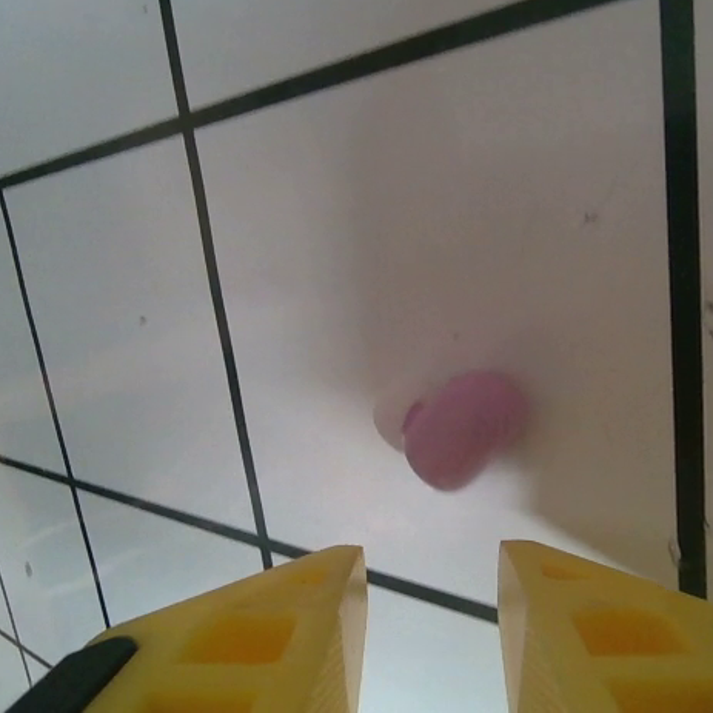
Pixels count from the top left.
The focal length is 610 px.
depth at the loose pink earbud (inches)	3.8
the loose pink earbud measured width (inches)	0.6
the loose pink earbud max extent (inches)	0.9
